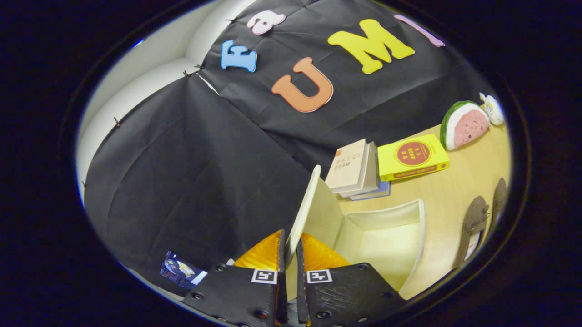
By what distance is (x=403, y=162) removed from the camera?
411mm

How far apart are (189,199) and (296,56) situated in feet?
3.590

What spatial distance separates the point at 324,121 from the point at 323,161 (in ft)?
1.120

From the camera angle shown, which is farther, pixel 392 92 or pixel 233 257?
pixel 233 257

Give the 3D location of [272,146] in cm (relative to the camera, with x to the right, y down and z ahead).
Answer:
(-16.1, -15.3, 100.5)

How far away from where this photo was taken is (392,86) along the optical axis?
48.7cm

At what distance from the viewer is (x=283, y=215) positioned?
0.925 meters

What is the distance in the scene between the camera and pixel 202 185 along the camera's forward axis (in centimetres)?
71.8

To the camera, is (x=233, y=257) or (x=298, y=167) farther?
(x=298, y=167)

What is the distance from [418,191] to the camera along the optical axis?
34.3 cm

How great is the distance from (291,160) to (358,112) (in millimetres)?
593

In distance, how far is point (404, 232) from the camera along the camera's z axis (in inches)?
10.55

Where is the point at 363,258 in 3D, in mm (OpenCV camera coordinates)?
(187, 293, 289)

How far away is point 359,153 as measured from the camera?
1.874 feet

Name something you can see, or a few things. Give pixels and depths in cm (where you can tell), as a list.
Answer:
- cream storage box (420, 235)
- small blue card (180, 270)
- small white toy (494, 109)
- yellow book (413, 158): 39.3 cm
- watermelon-slice plush (465, 125)

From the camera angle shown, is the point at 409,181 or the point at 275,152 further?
the point at 275,152

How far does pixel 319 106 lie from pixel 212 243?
1.124 metres

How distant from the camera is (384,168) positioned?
45.7 cm
